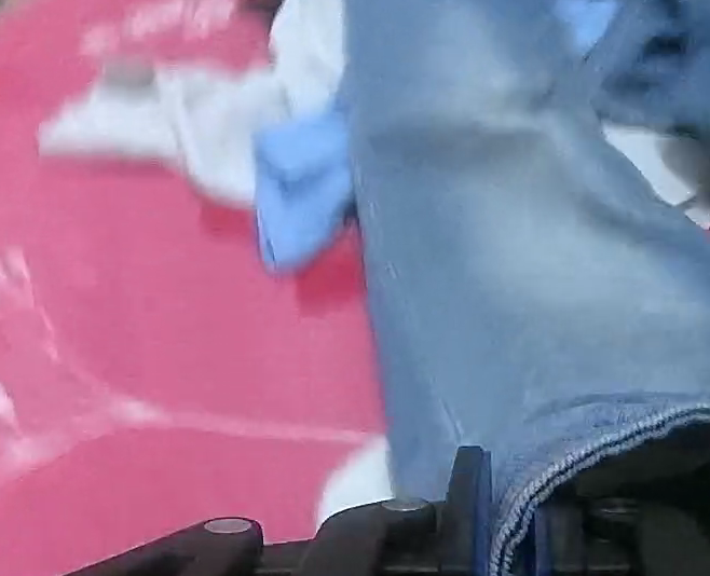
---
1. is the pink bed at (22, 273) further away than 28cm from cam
yes
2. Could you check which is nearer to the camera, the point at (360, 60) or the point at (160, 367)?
the point at (160, 367)
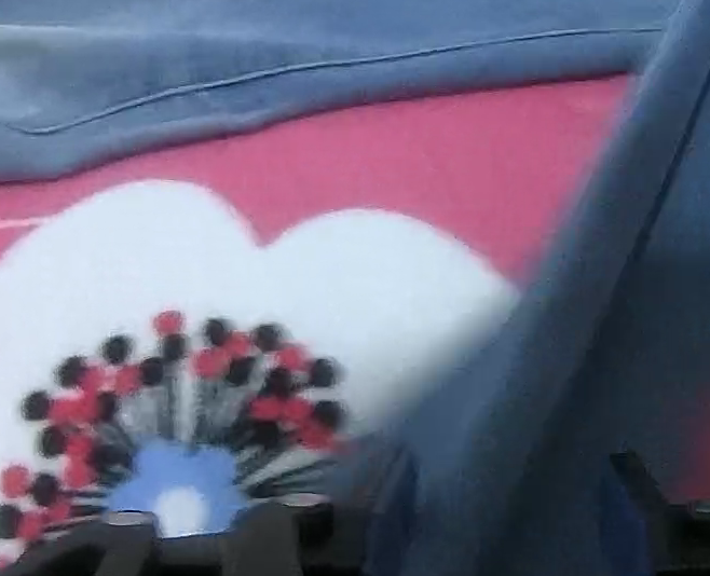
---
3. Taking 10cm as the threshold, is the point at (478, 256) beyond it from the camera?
yes
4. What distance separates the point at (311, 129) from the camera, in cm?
about 30.5cm
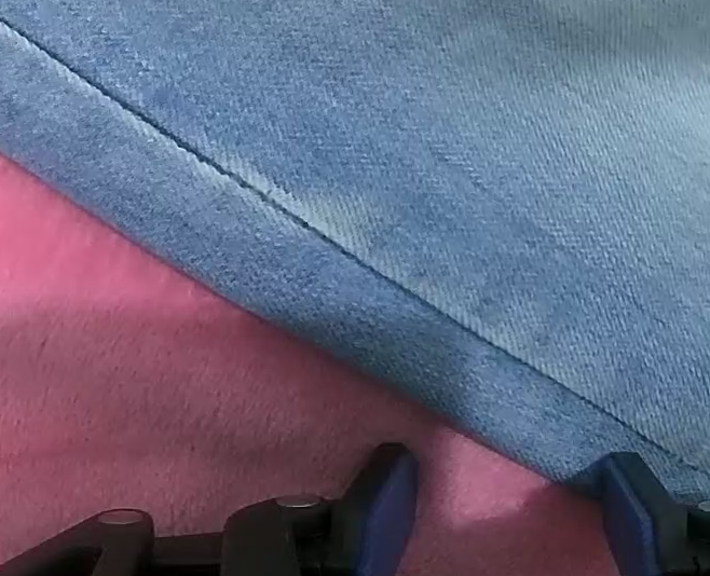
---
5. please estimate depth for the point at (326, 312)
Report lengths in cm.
about 11.8cm
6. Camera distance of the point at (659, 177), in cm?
about 11.6cm
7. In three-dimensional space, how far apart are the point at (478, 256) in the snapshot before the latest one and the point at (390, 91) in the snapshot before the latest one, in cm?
about 8.4cm
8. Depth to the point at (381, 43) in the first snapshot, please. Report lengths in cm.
about 48.7cm
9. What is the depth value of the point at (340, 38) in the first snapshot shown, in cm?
about 52.6cm
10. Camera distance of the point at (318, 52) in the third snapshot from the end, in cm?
about 52.7cm
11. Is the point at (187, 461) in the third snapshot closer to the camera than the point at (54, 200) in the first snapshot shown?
yes
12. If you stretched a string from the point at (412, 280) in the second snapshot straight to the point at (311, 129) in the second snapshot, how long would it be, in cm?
about 7.9cm
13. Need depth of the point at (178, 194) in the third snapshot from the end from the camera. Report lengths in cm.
about 47.6cm
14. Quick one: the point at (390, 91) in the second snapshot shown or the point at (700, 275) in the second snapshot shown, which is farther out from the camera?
the point at (390, 91) in the second snapshot shown
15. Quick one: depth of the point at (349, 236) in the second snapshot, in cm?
about 27.6cm
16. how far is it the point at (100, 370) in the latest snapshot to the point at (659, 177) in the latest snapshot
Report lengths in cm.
about 9.1cm
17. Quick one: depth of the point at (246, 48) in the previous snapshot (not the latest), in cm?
about 30.0cm
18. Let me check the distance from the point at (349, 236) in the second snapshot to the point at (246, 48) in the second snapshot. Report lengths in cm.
about 8.8cm
